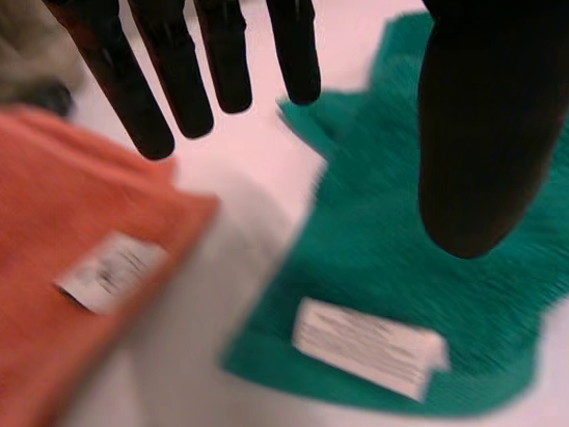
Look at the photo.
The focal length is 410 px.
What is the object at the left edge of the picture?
An orange cloth with a white tag
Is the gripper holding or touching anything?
The gripper's fingers are open and do not appear to be holding anything.
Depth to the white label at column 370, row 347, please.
171 mm
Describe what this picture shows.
A blurry view past dark gripper fingers shows an orange cloth and a green cloth, each with a white tag, lying on a pale surface.
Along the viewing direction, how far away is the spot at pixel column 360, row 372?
168 mm
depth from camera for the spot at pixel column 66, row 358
174 mm
